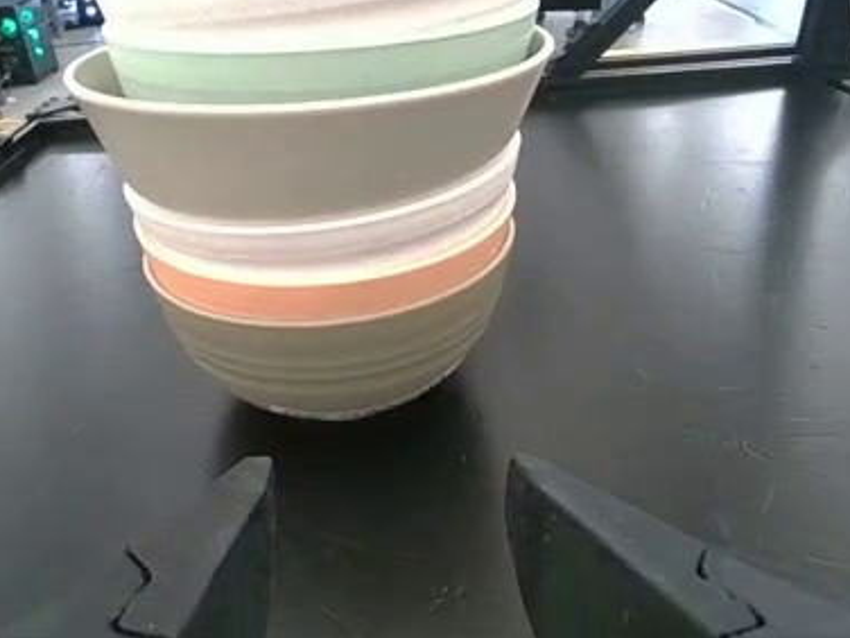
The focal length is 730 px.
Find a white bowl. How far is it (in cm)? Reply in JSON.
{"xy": [279, 249], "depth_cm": 23.4}
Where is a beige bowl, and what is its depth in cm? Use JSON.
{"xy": [333, 157], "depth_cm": 21.0}
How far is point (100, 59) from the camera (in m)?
0.260
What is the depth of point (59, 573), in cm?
26.8
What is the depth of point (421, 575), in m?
0.250
